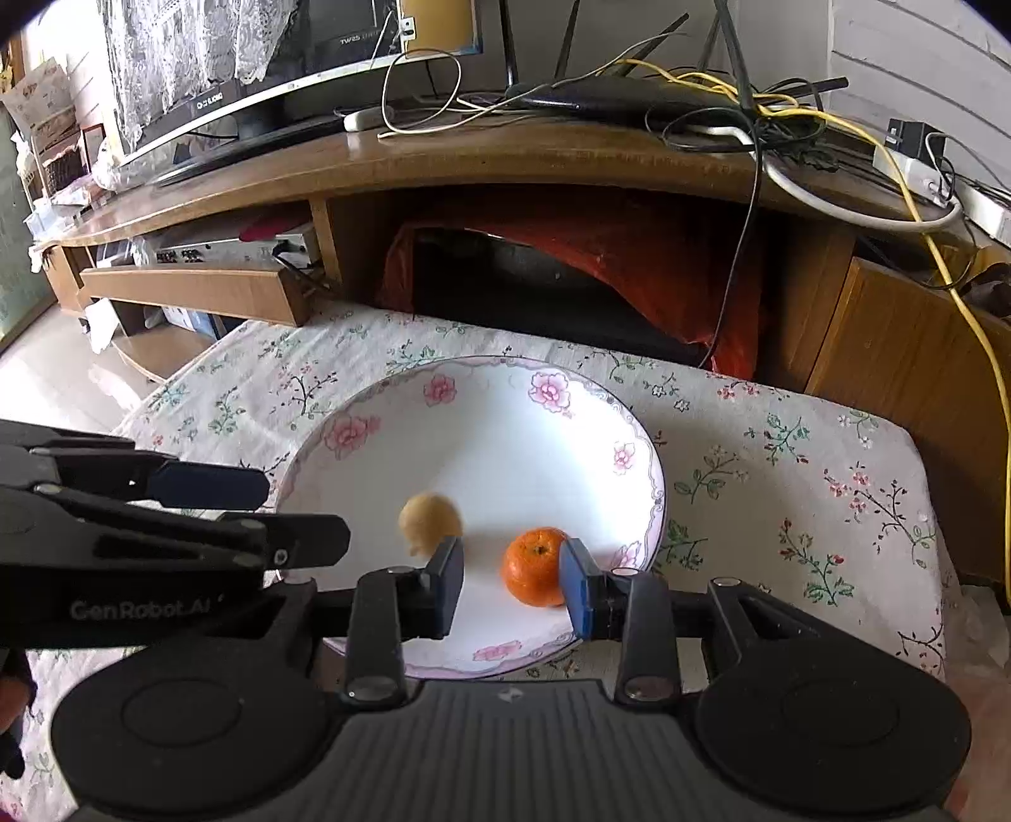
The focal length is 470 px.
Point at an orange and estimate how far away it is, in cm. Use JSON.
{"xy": [531, 554], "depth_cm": 18.2}
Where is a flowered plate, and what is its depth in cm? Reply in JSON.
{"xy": [524, 443], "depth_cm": 25.5}
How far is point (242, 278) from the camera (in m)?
0.366
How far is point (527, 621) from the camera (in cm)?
18.0
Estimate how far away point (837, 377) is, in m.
0.251
